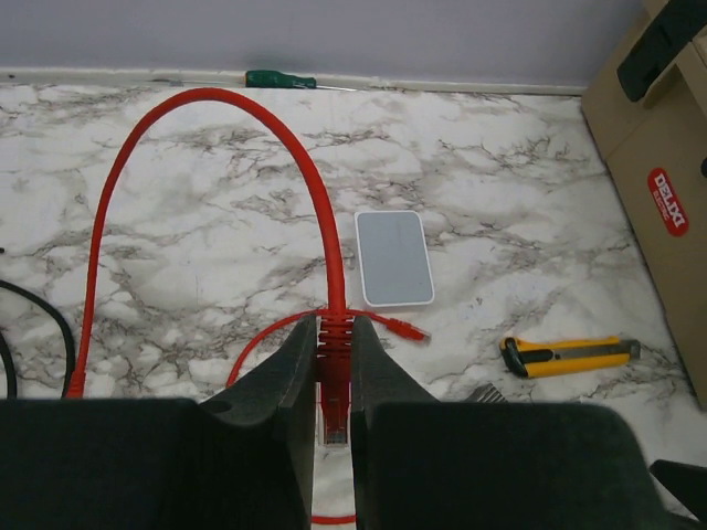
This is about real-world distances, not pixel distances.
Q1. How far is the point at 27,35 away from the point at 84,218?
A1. I get 22.8 cm.

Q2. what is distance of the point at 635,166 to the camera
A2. Estimated at 47.9 cm.

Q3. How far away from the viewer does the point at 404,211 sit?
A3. The point at 404,211 sits about 44.9 cm away.

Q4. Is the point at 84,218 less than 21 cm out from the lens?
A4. No.

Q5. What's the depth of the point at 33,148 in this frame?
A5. The camera is 44.8 cm from the point at 33,148.

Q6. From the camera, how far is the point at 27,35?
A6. It's roughly 46.8 cm from the lens.

